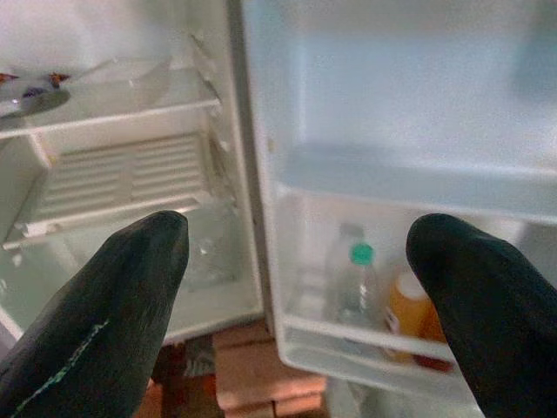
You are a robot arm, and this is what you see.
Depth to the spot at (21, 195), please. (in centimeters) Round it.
61 centimeters

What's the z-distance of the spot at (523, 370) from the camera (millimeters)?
63 millimeters

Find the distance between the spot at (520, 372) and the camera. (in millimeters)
63 millimeters

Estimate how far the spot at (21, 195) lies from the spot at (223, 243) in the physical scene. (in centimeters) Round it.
35 centimeters

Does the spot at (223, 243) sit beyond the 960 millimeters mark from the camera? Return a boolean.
False

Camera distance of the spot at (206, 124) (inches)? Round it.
28 inches

